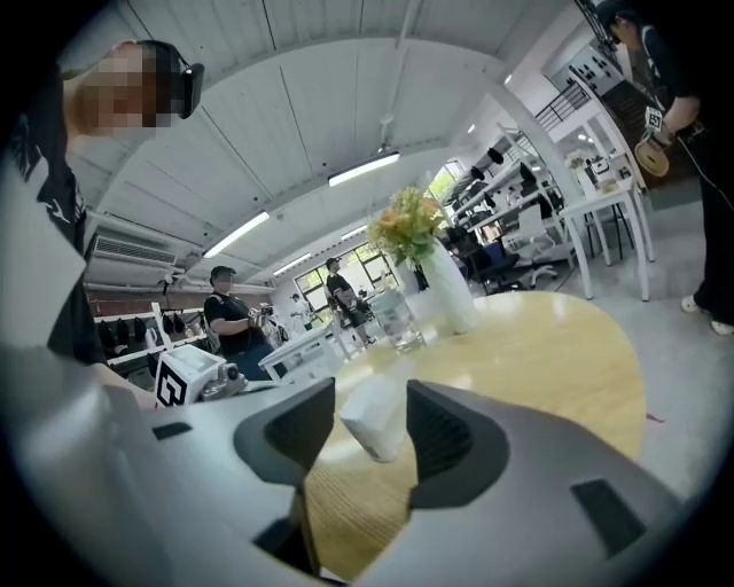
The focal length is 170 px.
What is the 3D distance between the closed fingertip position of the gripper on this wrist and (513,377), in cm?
19.9

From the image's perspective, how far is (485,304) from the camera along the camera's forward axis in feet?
1.365

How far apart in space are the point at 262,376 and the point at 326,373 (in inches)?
23.01

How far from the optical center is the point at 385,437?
0.146 meters

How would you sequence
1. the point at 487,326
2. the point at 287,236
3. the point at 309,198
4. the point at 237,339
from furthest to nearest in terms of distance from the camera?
the point at 287,236 > the point at 309,198 > the point at 237,339 > the point at 487,326

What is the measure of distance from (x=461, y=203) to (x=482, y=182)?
0.601 metres

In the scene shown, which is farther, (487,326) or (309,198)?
(309,198)

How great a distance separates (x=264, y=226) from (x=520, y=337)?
3.727 m

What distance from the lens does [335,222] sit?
4.256m

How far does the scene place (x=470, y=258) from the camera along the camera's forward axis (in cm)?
175.3

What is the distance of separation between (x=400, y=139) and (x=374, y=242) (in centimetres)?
331.2

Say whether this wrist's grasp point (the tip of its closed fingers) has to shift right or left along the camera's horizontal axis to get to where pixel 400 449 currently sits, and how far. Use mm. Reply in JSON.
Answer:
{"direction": "right", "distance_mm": 40}

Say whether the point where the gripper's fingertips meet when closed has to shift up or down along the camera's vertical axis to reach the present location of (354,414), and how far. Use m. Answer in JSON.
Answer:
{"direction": "down", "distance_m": 0.062}

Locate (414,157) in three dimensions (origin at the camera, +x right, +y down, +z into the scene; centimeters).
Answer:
(89.8, -282.3, 294.0)

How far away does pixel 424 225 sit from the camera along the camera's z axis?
11.67 inches

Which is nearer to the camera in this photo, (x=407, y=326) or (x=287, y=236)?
(x=407, y=326)

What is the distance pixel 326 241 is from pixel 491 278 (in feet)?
13.374

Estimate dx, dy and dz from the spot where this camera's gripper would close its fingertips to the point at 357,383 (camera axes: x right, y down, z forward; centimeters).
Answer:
(-2.6, 15.9, 27.6)

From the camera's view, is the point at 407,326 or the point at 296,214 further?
the point at 296,214

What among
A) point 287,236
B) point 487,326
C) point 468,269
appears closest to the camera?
point 487,326

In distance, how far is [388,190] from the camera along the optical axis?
3.932 metres

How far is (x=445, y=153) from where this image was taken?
120.02 inches

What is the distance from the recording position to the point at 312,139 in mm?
1669

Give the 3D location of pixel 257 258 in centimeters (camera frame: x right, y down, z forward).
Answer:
(-283.8, -90.4, 380.9)

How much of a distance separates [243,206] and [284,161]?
0.965 m

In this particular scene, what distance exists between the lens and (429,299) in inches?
158.39

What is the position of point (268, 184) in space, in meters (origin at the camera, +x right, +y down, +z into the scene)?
(-1.461, -1.587, 2.006)
